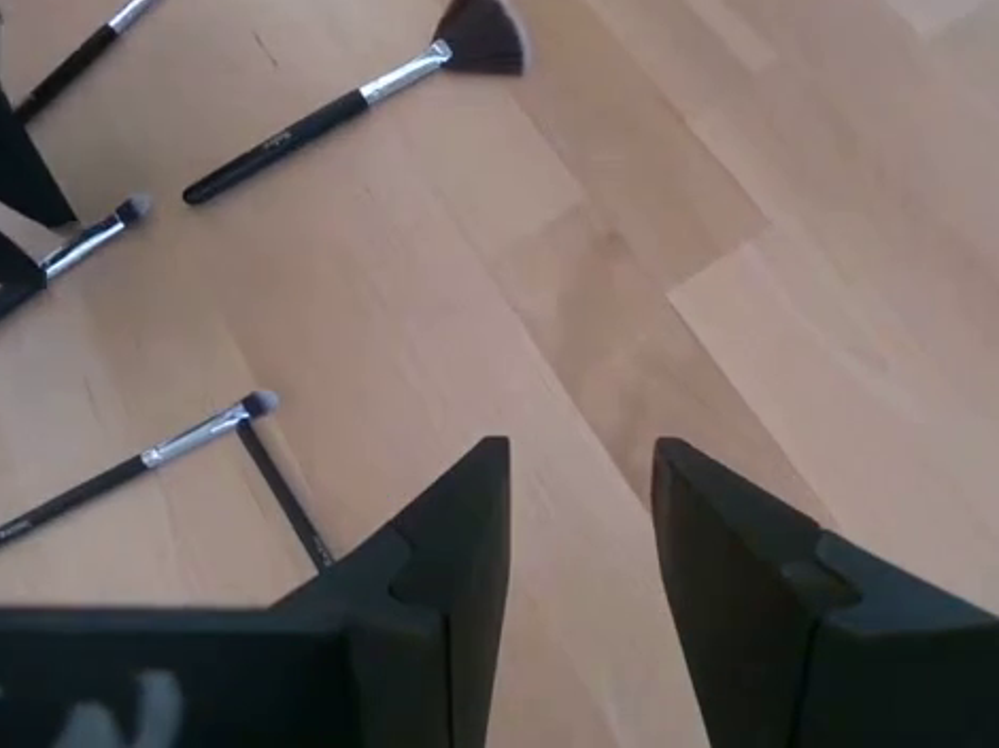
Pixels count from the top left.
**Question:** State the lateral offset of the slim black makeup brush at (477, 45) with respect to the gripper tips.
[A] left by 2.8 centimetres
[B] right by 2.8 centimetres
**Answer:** A

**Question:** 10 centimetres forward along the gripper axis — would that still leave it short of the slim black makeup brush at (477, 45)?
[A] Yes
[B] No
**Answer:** A

